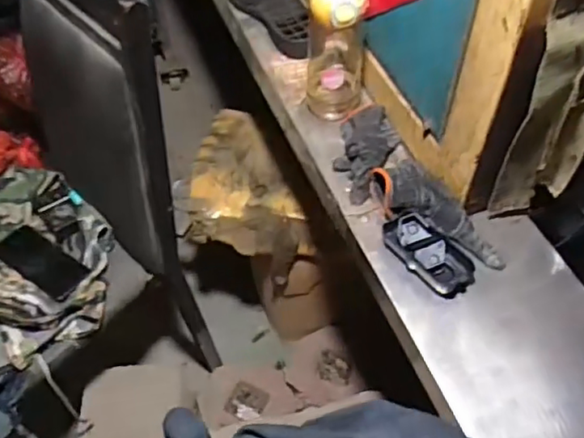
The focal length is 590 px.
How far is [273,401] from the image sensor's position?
1234 millimetres

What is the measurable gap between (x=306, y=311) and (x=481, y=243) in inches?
22.90

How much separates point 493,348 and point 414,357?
3.31 inches

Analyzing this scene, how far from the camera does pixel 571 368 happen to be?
0.621 meters

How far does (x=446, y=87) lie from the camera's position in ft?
2.211

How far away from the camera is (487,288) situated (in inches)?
26.58

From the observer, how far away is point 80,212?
1.025 meters

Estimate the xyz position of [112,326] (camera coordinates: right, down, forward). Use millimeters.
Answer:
(-410, 247, 1328)

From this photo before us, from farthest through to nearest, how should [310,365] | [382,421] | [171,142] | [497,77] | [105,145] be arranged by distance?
[171,142] → [310,365] → [105,145] → [497,77] → [382,421]

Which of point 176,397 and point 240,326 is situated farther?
point 240,326

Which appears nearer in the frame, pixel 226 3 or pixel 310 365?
pixel 226 3

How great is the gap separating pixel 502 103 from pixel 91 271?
684 millimetres

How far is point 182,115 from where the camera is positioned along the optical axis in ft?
6.724

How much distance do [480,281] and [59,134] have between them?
72.8cm

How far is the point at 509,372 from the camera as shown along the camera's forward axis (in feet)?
2.046

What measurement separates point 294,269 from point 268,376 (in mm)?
282

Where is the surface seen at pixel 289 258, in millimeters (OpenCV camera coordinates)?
(-4, 74, 1102)

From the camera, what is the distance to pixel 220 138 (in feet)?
4.070

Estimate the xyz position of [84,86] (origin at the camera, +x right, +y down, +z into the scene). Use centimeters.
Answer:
(-28.9, -18.4, 82.7)

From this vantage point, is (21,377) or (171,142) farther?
(171,142)

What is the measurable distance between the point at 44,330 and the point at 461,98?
2.226ft

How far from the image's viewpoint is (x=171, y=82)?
6.533 ft

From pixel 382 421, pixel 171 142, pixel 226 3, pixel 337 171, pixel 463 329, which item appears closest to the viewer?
pixel 382 421
